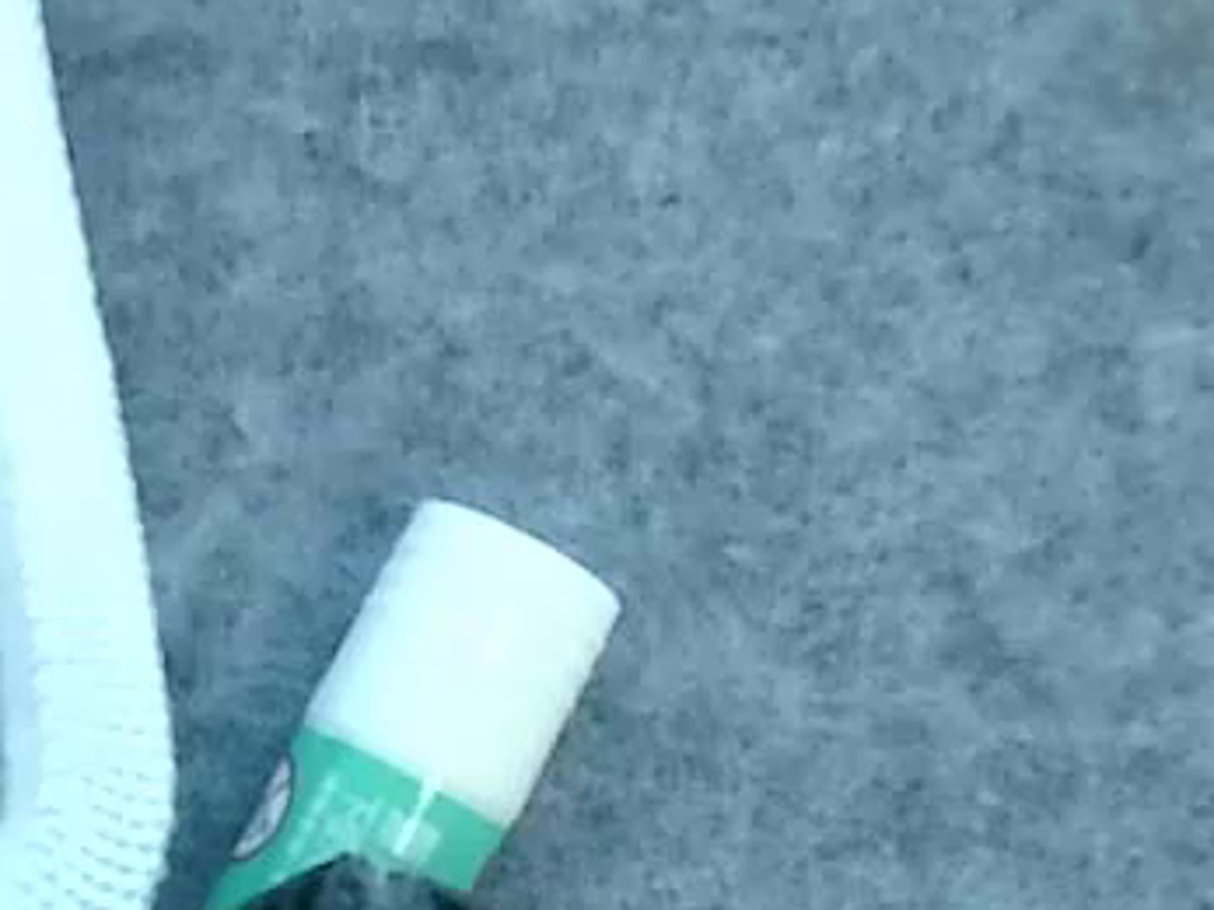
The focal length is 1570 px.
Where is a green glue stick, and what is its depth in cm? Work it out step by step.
Pixel: (439, 687)
Edges: (316, 699), (520, 807)
Span in pixels = √((520 - 316)² + (807 - 699)²) = 231 px
Actual span ≈ 1.9 cm
Depth = focal length · actual span / span in pixels = 1570 · 1.9 / 231 = 12.9 cm
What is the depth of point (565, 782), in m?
0.143
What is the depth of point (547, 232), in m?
0.152
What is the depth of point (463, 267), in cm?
15.2
